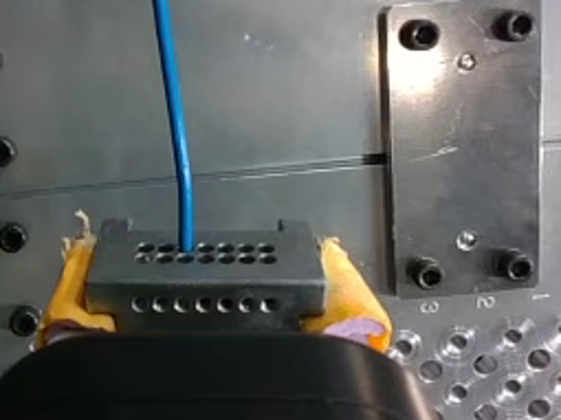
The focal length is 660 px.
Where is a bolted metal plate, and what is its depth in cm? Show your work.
Location: (463, 146)
Endpoints: (383, 145), (537, 145)
Apparent size = 537 − 383 = 154 px
Real size ≈ 5.1 cm
Depth = focal length × real size / apparent size = 660 × 5.1 / 154 = 21.9 cm
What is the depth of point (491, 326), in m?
0.240
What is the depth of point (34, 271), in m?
0.231
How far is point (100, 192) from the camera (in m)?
0.226
